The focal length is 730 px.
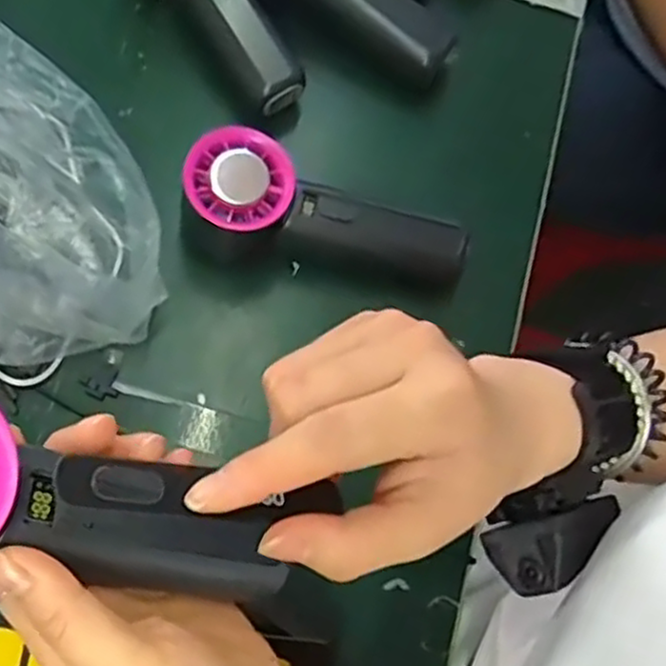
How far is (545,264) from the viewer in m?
0.870

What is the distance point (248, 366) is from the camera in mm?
405

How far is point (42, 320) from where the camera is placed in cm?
33.9

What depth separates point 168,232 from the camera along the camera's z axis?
41.7 cm

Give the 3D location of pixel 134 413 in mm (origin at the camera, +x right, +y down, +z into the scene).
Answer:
(-110, 45, 386)

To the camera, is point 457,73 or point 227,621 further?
point 457,73

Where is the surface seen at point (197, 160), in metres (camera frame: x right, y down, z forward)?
(-0.072, -0.089, 0.380)

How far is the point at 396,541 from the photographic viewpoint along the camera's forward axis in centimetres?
22.1

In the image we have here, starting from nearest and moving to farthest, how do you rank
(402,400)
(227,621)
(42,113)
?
(402,400) < (227,621) < (42,113)

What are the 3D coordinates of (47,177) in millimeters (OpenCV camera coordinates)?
(-155, -84, 380)

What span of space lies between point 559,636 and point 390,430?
0.128 m

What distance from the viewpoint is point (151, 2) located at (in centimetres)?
46.5

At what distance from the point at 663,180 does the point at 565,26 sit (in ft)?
0.821

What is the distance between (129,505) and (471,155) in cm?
36.2

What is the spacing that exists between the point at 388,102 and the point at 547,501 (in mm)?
282

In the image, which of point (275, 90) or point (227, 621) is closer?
point (227, 621)

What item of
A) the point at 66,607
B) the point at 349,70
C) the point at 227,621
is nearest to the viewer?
the point at 66,607

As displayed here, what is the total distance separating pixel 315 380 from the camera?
218 mm

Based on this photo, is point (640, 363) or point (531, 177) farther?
point (531, 177)

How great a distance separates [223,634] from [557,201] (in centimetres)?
60.9

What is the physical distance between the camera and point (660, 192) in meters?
0.722

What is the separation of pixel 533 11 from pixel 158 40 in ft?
0.777

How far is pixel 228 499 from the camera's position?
0.200 metres
